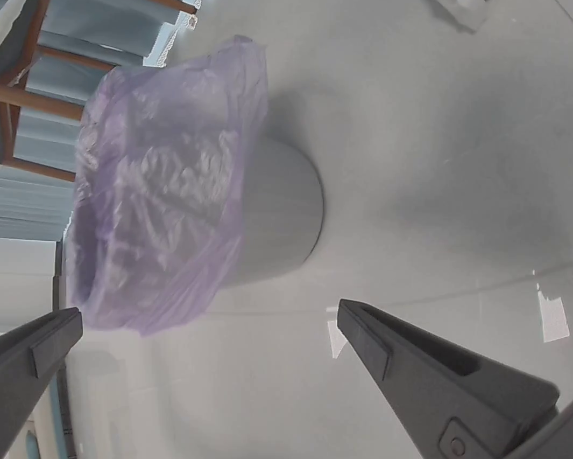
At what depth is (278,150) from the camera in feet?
1.021

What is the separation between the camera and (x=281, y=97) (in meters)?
0.382

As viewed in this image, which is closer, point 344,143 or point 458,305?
point 458,305

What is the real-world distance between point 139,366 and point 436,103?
92.5 centimetres

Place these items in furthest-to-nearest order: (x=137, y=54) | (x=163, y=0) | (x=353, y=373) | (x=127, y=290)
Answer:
(x=137, y=54), (x=163, y=0), (x=353, y=373), (x=127, y=290)

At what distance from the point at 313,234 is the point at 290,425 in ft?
0.859

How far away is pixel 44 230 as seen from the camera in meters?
2.150

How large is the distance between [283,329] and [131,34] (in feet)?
2.940

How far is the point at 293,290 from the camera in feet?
1.204

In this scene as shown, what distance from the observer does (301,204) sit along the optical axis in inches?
12.01

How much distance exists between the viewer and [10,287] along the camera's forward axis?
7.372 ft

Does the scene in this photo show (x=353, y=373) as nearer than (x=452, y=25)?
No

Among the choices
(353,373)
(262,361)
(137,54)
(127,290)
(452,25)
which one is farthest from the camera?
(137,54)

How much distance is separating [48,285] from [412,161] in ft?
12.588

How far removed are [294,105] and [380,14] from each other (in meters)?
0.161

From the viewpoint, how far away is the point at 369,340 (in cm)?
8.9

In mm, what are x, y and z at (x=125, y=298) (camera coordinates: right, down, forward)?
(-96, 46, 153)

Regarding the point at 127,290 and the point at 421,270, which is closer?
the point at 127,290

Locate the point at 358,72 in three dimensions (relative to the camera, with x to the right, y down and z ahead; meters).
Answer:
(0.092, -0.176, 0.298)

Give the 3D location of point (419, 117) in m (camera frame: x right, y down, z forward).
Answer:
(0.136, -0.103, 0.258)

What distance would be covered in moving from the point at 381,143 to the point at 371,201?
2.41 inches

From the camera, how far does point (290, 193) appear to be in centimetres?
29.2

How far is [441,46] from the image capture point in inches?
9.13
